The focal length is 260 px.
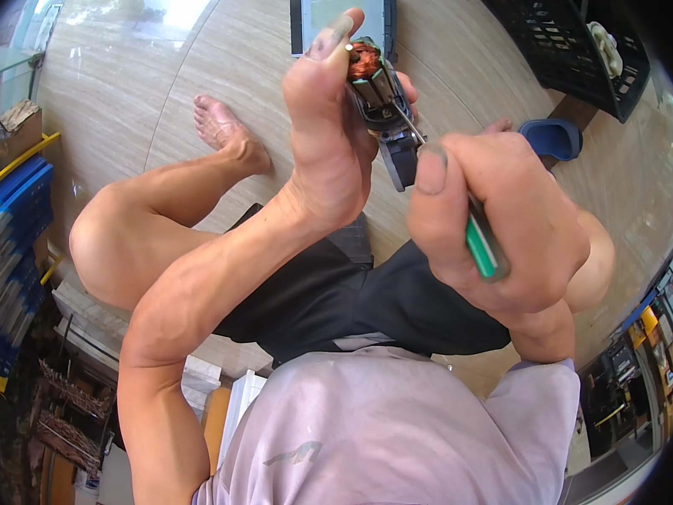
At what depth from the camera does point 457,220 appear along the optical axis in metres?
0.084

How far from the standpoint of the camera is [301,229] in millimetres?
166

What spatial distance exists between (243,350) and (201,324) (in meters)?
1.458

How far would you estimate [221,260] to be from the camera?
174 millimetres

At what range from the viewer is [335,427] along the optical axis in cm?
19.3

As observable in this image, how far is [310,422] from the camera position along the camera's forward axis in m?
0.181

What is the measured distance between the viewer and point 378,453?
16.4 centimetres

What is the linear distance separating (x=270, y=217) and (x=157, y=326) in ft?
0.467

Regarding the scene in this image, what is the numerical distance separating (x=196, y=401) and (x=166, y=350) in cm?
147.4

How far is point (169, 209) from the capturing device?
266 millimetres

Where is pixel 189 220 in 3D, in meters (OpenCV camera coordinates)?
(-0.202, -0.045, 0.315)

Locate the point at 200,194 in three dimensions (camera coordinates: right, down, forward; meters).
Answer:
(-0.189, -0.082, 0.318)

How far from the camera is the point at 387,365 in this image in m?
0.297

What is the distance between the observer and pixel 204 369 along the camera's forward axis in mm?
1178

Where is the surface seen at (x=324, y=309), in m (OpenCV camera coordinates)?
(-0.017, 0.084, 0.378)
